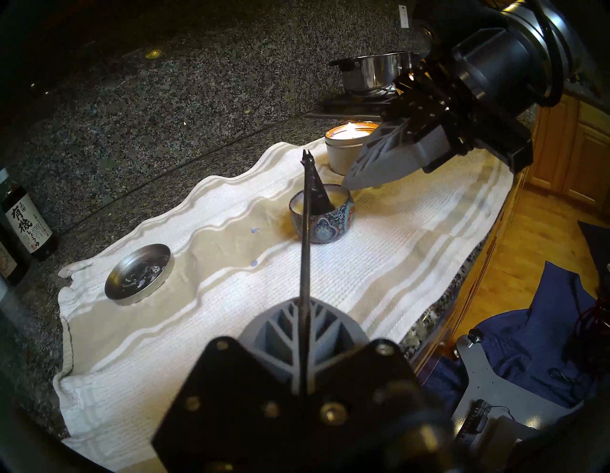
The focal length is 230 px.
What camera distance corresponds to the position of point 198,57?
0.483 metres

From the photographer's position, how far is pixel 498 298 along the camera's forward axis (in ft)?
3.296

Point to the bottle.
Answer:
(24, 224)

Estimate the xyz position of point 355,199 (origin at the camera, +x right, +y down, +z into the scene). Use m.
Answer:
(0.058, -0.044, 0.263)

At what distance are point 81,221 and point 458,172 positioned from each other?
0.724 m

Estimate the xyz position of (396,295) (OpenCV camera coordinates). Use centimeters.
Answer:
(6.4, 4.0, 15.7)

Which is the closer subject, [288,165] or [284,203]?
[284,203]

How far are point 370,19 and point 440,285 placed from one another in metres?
1.088

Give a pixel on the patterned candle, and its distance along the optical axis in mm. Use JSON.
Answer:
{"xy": [322, 218], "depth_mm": 196}

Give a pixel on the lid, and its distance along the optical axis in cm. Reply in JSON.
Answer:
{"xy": [139, 277], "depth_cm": 23.4}

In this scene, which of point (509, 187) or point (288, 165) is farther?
point (288, 165)

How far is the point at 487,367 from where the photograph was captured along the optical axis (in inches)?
28.31

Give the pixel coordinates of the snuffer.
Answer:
(307, 251)

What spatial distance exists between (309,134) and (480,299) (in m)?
1.125

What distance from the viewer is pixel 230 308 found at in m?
0.179

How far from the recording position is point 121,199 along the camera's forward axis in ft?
1.583

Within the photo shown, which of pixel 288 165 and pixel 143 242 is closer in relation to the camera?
pixel 143 242

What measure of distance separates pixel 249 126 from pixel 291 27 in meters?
0.329

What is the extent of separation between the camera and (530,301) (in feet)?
3.050

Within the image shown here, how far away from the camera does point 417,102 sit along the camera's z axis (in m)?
0.153

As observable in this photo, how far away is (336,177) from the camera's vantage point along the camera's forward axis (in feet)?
1.056
